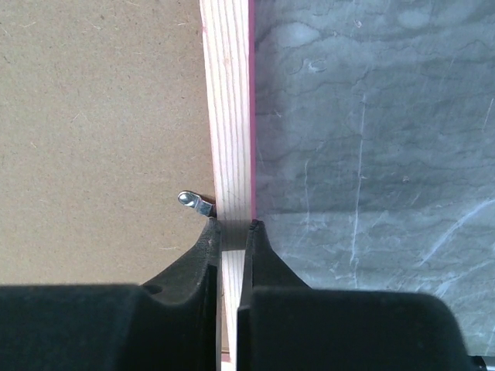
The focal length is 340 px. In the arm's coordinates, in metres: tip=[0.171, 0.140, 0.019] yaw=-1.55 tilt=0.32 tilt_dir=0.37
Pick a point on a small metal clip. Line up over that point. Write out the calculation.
Small metal clip: pixel (191, 200)
Spot straight below the gripper: (242, 207)
Offset right in the image ≈ -0.021 m
Offset up in the image ≈ 0.011 m
Image right, in the arm's axes = (cos(yaw), sin(yaw)) = (cos(-1.55), sin(-1.55)) = (0.021, -1.000)
Image up, in the arm's axes = (-sin(yaw), cos(yaw)) = (1.000, 0.021)
Move = offset right × image right + offset up × image up = -0.021 × (0.021, -1.000) + 0.011 × (1.000, 0.021) = (0.011, 0.021) m
Goal = tip + move = (0.171, 0.140) + (0.011, 0.021) = (0.182, 0.161) m
Length of the move = √(0.011² + 0.021²) = 0.024 m
Lined up before the move (within 0.02 m)? 0.024 ≥ 0.02, so no
